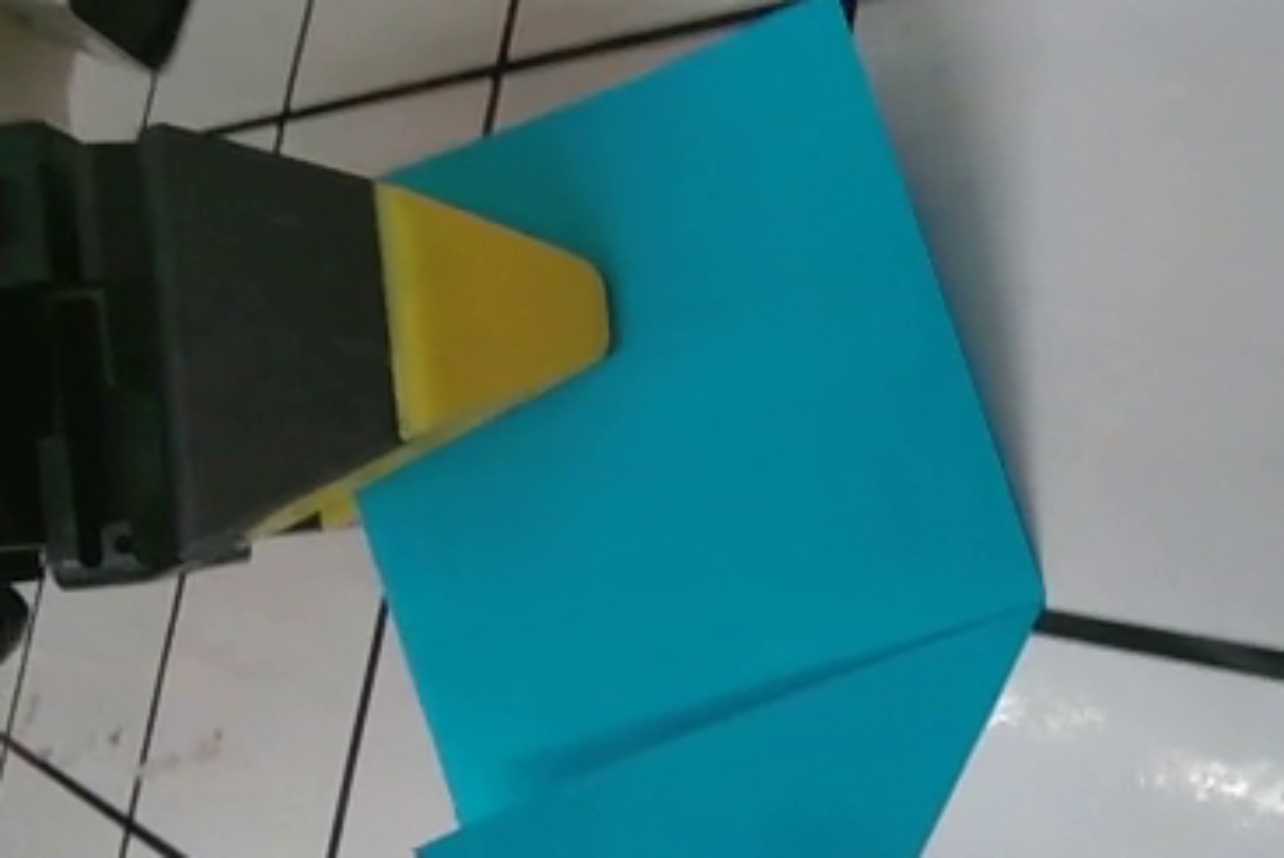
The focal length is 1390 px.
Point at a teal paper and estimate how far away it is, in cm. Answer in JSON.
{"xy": [715, 597], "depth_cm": 20.9}
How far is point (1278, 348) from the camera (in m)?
0.17
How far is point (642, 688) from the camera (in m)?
0.21
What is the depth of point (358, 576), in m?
0.32
